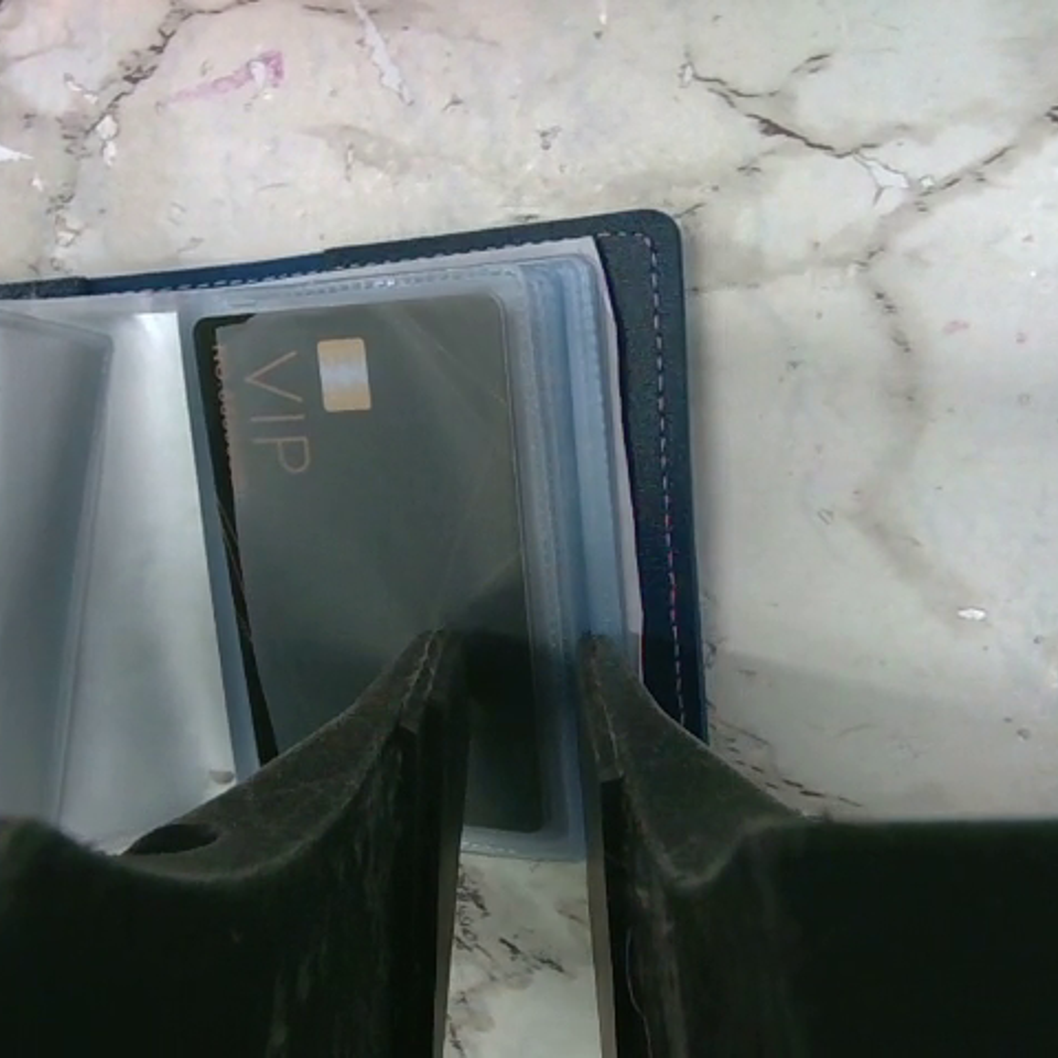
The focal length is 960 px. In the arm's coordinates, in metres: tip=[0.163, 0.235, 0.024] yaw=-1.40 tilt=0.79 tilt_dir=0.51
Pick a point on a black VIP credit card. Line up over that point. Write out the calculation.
Black VIP credit card: at (364, 450)
Going straight down, the gripper lands at: (531, 648)
Offset right in the picture ≈ -0.026 m
Offset up in the picture ≈ 0.032 m
Picture right, in the arm's axes = (cos(yaw), sin(yaw)) = (cos(-1.40), sin(-1.40)) = (0.170, -0.985)
Picture up, in the arm's axes = (-sin(yaw), cos(yaw)) = (0.985, 0.170)
Move = offset right × picture right + offset up × picture up = -0.026 × (0.170, -0.985) + 0.032 × (0.985, 0.170) = (0.027, 0.031) m
Target = tip + move = (0.163, 0.235) + (0.027, 0.031) = (0.190, 0.266) m
Length of the move = √(0.027² + 0.031²) = 0.041 m
Already lined up (within 0.02 m)? 0.041 ≥ 0.02, so no
